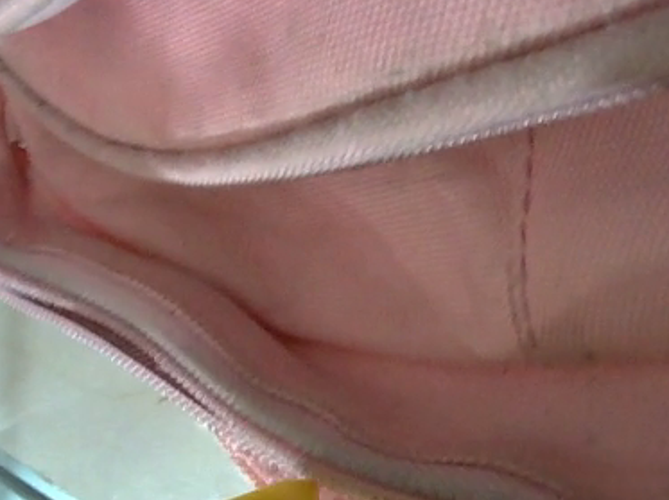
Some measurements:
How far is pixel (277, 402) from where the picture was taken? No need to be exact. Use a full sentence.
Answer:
The camera is separated from pixel (277, 402) by 10cm.
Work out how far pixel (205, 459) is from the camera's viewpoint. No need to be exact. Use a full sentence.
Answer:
The picture puts pixel (205, 459) at a depth of 21cm.
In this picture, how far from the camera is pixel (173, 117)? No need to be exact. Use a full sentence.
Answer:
In camera coordinates, pixel (173, 117) has a depth of 10cm.
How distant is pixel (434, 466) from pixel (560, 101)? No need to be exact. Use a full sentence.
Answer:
The segment joining pixel (560, 101) and pixel (434, 466) has a length of 5cm.
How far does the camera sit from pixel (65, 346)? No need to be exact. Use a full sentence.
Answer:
The distance from the camera to pixel (65, 346) is 24cm.
